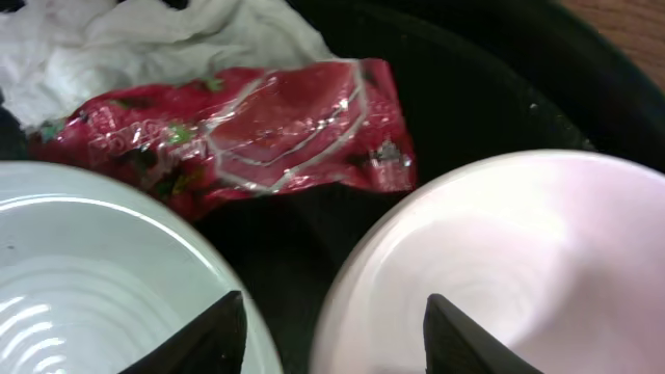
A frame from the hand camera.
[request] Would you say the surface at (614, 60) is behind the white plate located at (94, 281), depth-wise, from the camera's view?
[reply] No.
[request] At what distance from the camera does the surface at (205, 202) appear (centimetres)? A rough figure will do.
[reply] ~13 centimetres.
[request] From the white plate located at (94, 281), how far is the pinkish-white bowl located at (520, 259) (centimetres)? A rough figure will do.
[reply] ~17 centimetres.
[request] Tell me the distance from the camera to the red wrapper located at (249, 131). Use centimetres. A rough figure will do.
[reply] ~12 centimetres.
